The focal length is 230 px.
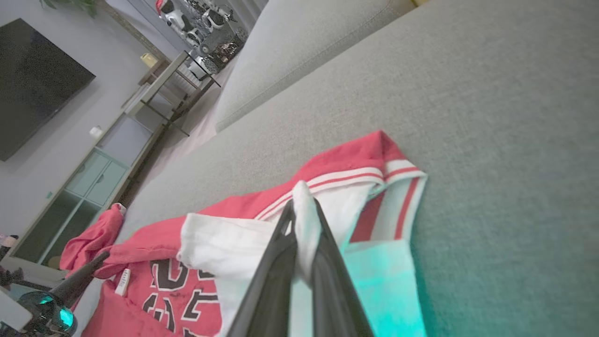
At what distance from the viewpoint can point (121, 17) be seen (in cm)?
267.0

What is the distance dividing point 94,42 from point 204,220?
3.72 meters

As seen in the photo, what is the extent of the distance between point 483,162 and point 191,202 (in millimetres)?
312

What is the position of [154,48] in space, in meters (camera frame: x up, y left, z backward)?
(1.752, 1.838, -2.839)

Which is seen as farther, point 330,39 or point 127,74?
point 127,74

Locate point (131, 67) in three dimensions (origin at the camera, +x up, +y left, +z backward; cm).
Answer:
(151.3, 212.4, -282.9)

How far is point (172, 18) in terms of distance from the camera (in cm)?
293.0

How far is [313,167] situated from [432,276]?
9.3cm

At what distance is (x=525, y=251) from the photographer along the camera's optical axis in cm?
9.5

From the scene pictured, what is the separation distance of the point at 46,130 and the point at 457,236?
3025 mm

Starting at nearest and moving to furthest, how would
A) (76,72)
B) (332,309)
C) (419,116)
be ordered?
(332,309) → (419,116) → (76,72)

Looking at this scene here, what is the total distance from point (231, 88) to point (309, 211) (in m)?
0.65

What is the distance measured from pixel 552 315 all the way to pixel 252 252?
0.13m

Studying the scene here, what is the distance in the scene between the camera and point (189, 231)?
0.492ft

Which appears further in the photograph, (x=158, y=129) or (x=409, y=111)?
(x=158, y=129)

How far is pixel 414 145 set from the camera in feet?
0.50

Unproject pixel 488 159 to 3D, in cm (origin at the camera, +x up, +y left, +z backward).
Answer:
(1.5, -10.1, -12.1)

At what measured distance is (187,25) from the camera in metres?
3.03

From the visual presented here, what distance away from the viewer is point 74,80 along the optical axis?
2179 millimetres

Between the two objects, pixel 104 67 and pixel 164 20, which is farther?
pixel 164 20

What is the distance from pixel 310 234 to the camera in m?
0.08

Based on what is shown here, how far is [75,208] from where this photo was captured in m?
1.79

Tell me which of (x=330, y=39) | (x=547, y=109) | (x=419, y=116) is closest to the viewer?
(x=547, y=109)
